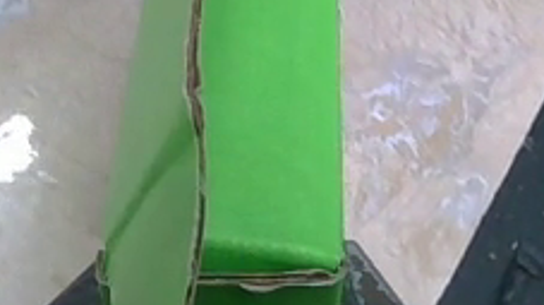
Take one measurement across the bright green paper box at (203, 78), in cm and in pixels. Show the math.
Actual size: about 2.7 cm
Opposite edges: (130, 78), (339, 78)
Size in the image = 339 - 130 = 209 px
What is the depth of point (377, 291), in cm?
11.6
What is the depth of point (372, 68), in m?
0.277
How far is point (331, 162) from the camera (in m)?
0.103
